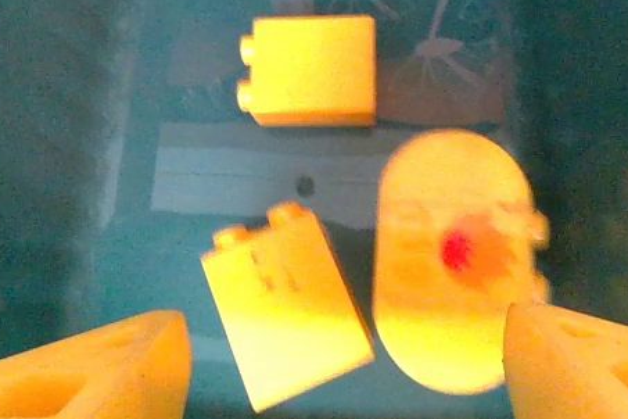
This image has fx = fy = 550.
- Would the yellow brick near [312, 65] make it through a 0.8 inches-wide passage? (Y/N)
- N
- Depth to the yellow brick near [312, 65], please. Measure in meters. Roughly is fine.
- Looks like 0.17 meters.
